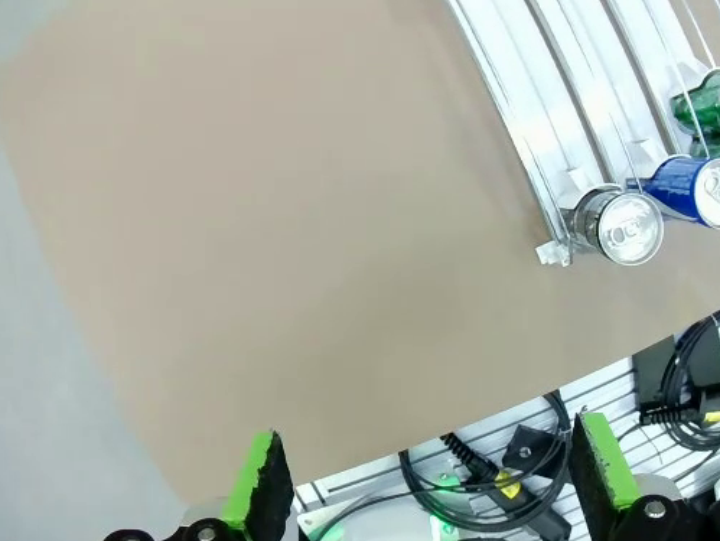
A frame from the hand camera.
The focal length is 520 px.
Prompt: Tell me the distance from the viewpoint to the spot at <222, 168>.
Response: 482 millimeters

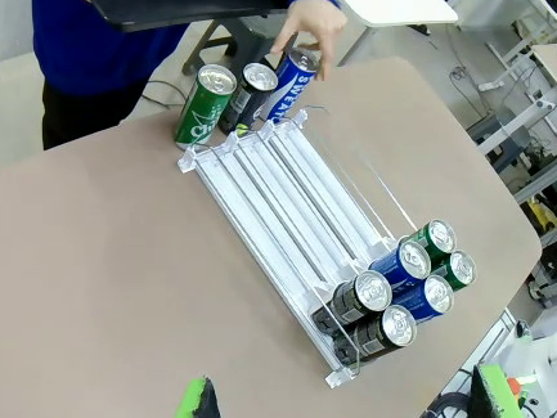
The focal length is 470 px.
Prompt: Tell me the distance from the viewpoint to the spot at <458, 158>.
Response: 986 millimeters

